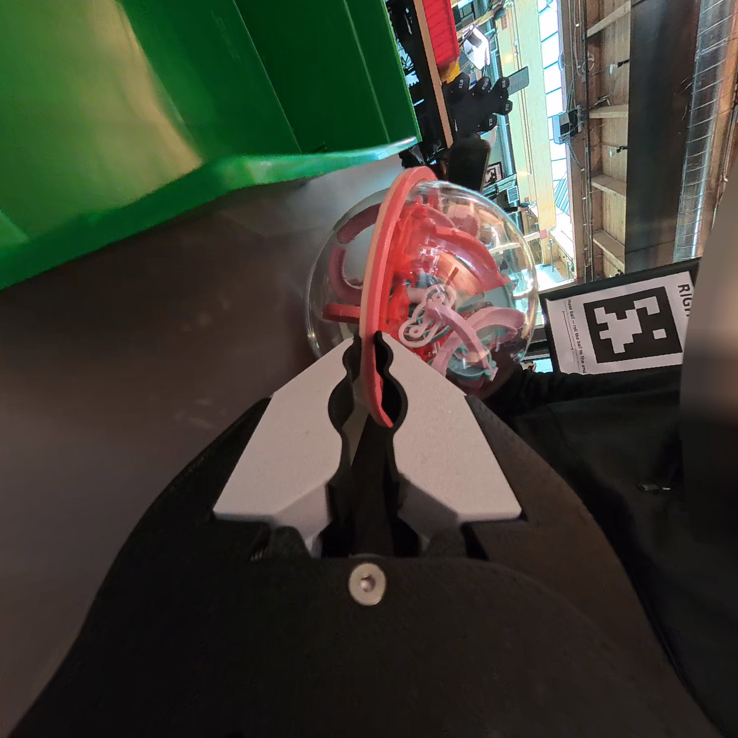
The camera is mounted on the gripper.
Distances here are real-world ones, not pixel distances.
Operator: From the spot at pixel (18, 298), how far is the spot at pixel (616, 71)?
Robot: 691.7 cm
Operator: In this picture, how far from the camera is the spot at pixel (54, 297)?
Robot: 10.5 cm
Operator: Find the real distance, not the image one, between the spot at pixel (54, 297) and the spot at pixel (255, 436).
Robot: 9.1 cm
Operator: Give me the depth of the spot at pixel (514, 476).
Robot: 7.1 cm
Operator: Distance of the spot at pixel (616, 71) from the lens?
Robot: 433.0 cm
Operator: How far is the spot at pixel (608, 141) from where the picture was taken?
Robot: 495.7 cm
